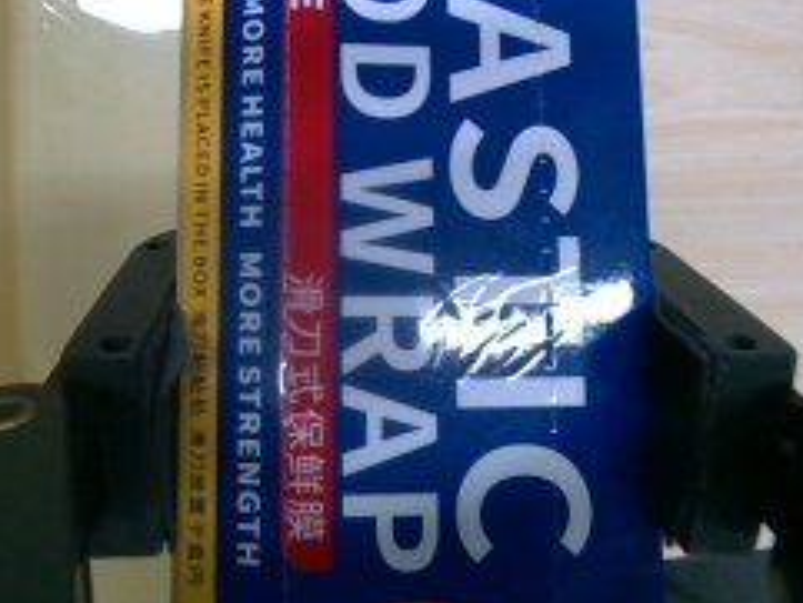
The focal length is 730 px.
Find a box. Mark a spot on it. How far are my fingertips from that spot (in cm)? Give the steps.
Where the fingertips would meet: at (382, 281), depth ≈ 11.4 cm
Box: at (414, 218), depth ≈ 8.4 cm
Ahead = object depth − fingertip depth = 8.4 − 11.4 = -3.0 cm
Right of the fingertips ≈ 0.1 cm
Down from the fingertips ≈ -0.9 cm
Straight-line distance = √(ahead² + right² + down²) = √((-3.0)² + 0.1² + (-0.9)²) = 3.1 cm
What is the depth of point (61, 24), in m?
0.282
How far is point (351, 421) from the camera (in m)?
0.080
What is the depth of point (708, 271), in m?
0.349
